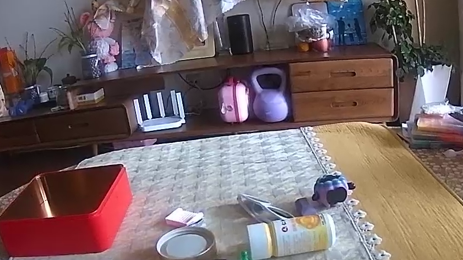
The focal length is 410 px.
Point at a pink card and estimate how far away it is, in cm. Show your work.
Pixel: (184, 217)
Edge pixels: (165, 219), (204, 215)
Span in the image = sqrt((204 - 165)^2 + (219 - 215)^2) = 39 px
Actual span ≈ 5.8 cm
Depth = focal length * actual span / span in the image = 410 * 5.8 / 39 = 61.0 cm
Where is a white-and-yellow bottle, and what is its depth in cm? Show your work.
Pixel: (292, 235)
Edge pixels: (248, 243), (334, 230)
Span in the image = sqrt((334 - 248)^2 + (243 - 230)^2) = 87 px
Actual span ≈ 10.5 cm
Depth = focal length * actual span / span in the image = 410 * 10.5 / 87 = 49.5 cm
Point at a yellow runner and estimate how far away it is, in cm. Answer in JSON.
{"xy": [409, 199], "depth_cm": 57.1}
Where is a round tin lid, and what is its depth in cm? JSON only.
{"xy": [186, 249], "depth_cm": 51.0}
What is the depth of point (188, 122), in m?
2.14
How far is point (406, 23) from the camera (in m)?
1.75
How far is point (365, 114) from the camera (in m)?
1.85
